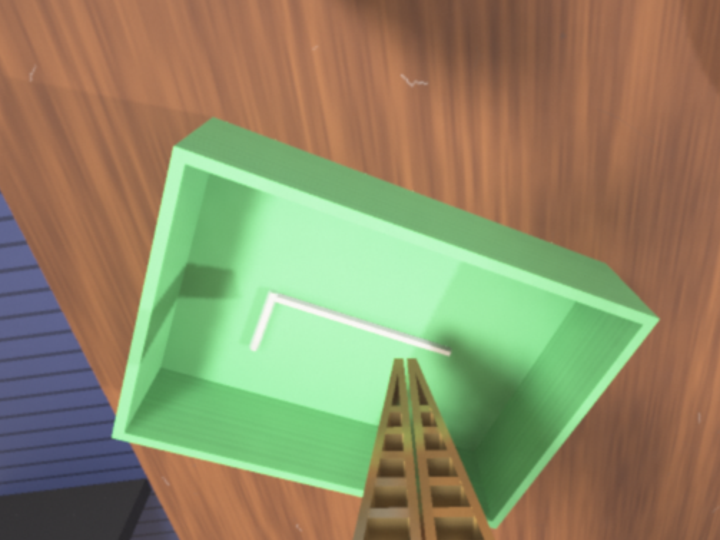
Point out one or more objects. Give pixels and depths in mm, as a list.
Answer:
- tray (338, 368): 222 mm
- hex key (338, 317): 204 mm

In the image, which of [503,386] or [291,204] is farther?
[503,386]

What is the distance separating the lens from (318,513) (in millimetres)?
275

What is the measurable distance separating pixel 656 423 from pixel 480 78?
0.643ft

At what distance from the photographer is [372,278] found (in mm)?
200

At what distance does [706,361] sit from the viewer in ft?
0.737

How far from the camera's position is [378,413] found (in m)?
0.235

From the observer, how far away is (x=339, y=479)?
0.674 ft

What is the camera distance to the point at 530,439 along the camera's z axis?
0.678 ft

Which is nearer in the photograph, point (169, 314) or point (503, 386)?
point (169, 314)

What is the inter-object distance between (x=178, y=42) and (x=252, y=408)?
0.491 ft

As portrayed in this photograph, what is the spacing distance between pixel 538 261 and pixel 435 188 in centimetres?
4.7

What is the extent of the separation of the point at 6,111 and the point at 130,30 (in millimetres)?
54

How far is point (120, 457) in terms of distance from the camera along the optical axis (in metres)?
1.258

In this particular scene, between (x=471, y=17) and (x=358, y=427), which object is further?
(x=358, y=427)

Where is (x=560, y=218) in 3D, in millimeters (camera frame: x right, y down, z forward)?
(80, -21, 190)

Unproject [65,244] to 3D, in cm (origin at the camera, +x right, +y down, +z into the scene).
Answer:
(-11.6, -1.0, 19.6)

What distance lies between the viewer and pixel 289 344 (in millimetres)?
216
